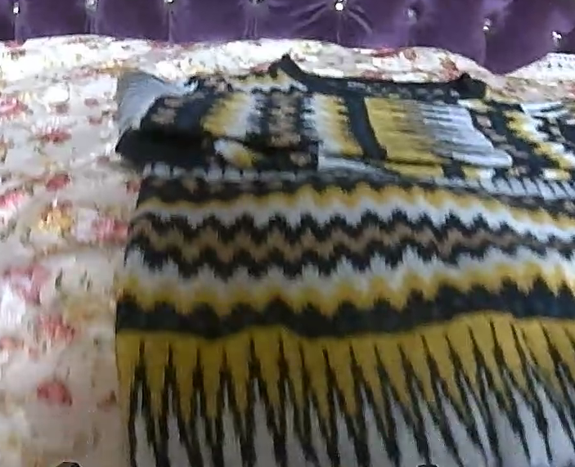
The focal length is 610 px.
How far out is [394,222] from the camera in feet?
1.028

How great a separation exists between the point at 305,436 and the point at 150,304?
8.6 centimetres

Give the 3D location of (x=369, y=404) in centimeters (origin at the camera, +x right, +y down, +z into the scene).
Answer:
(3.1, 6.2, 21.8)

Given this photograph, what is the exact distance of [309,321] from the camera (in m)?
0.251

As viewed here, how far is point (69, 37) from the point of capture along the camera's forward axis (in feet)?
2.060

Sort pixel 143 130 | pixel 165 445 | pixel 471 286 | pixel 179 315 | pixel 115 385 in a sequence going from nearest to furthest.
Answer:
pixel 165 445 < pixel 115 385 < pixel 179 315 < pixel 471 286 < pixel 143 130

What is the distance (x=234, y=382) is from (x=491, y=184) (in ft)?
0.796

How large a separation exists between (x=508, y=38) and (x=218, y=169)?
510mm

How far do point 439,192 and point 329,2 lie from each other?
0.398 m

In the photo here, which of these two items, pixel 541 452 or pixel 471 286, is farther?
pixel 471 286

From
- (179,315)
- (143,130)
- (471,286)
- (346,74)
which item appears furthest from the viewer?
(346,74)

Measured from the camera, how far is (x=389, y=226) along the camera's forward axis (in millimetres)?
310

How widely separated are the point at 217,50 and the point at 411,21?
24.5 centimetres

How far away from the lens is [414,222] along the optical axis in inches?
12.49

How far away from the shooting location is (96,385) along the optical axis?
21.7 centimetres

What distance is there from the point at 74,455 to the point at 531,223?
0.274 meters

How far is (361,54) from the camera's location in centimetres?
63.9

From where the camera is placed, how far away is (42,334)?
0.231 meters

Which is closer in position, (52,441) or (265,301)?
(52,441)

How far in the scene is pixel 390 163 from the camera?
1.232 feet

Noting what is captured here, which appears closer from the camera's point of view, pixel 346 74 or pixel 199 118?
pixel 199 118

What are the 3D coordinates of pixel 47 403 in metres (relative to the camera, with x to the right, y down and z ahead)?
(-0.089, 0.061, 0.208)

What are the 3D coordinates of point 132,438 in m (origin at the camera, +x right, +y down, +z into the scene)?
(-0.052, 0.068, 0.192)
